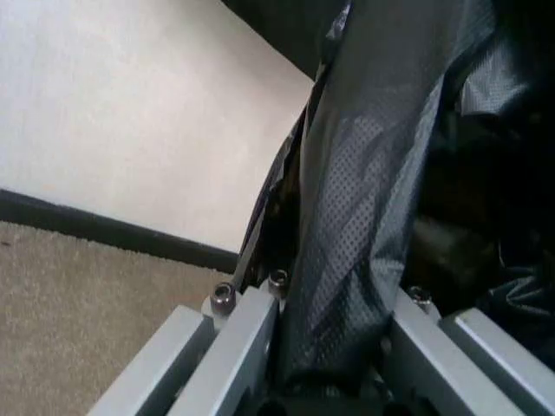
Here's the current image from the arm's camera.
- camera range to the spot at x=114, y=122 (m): 0.38
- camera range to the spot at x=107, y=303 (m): 0.47
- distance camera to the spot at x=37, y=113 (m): 0.35
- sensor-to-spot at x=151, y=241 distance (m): 0.54
